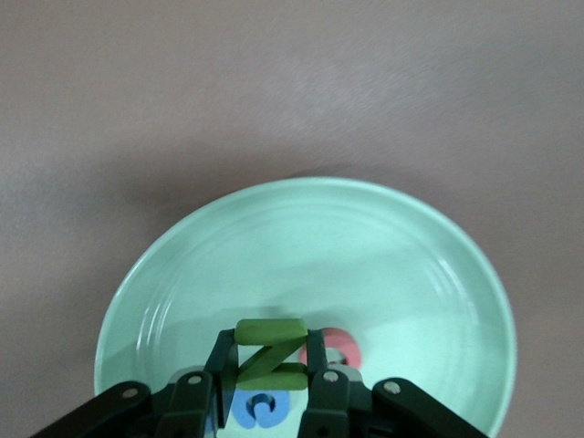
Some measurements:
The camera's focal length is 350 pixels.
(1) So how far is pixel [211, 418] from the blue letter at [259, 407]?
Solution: 8.6 cm.
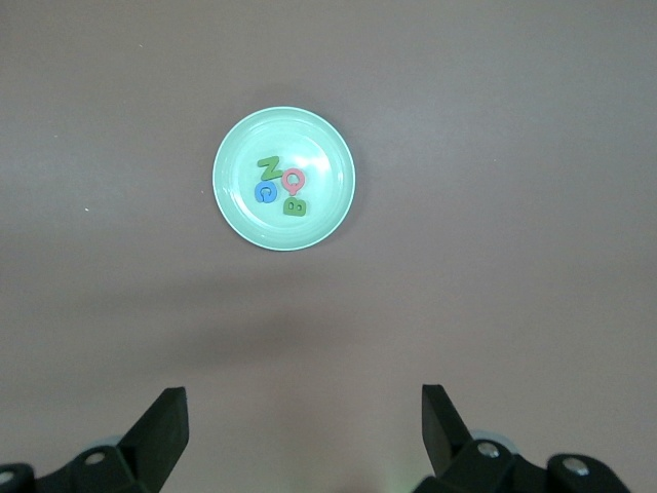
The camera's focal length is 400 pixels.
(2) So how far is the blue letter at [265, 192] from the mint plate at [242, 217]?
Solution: 4.8 cm.
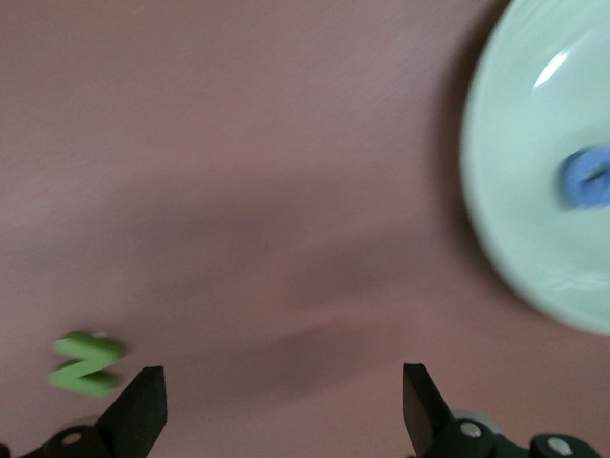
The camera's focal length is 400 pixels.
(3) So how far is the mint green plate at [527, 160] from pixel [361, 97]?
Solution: 9.0 cm.
